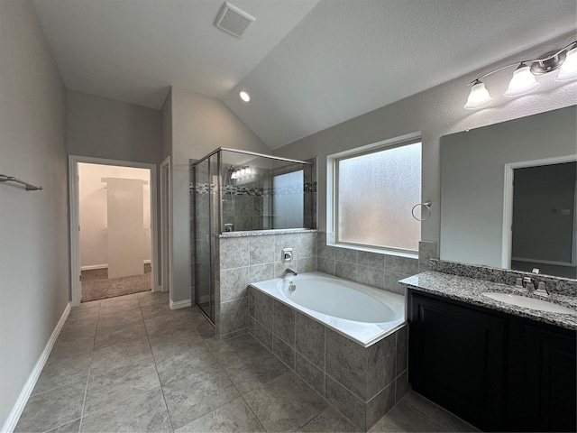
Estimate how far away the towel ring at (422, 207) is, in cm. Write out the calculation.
Edge pixels: (421, 202), (420, 222)
Real span: about 17.2 cm
Span in the image = sqrt((421 - 420)^2 + (222 - 202)^2) = 20 px
Focal length: about 240 px
Distance = focal length * real span / span in the image = 240 * 17.2 / 20 = 206.4 cm
